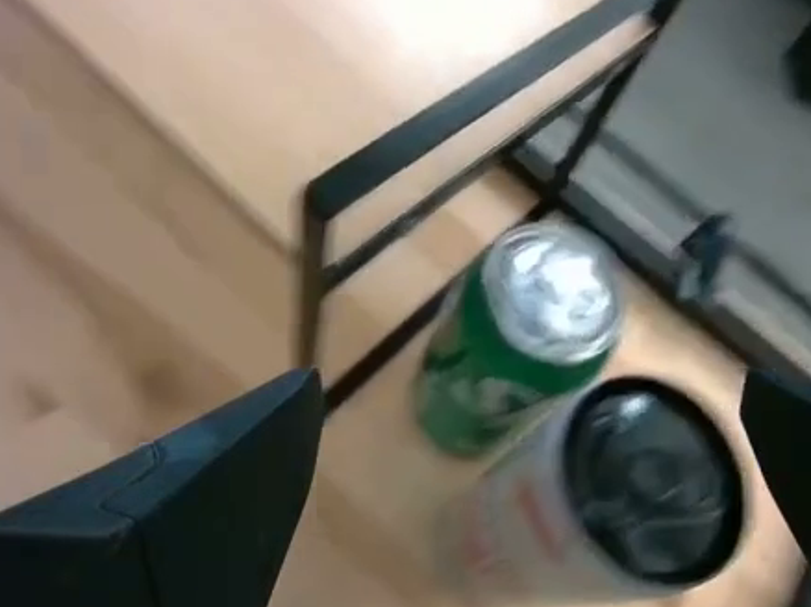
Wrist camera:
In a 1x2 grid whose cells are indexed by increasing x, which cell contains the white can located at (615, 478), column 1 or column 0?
Column 1.

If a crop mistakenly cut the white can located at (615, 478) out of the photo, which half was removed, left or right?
Right.

